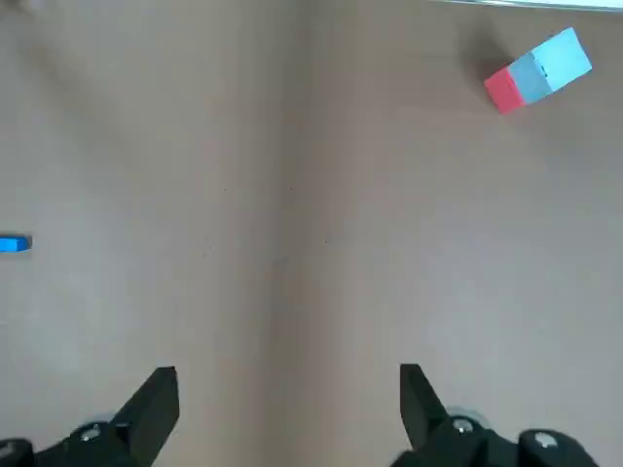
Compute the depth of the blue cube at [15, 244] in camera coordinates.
571 millimetres

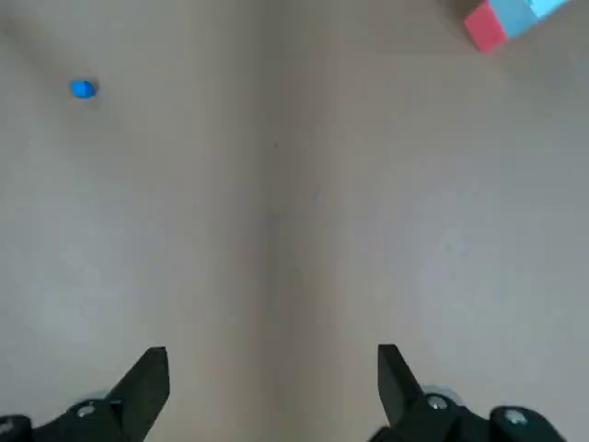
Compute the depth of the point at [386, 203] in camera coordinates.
566 millimetres

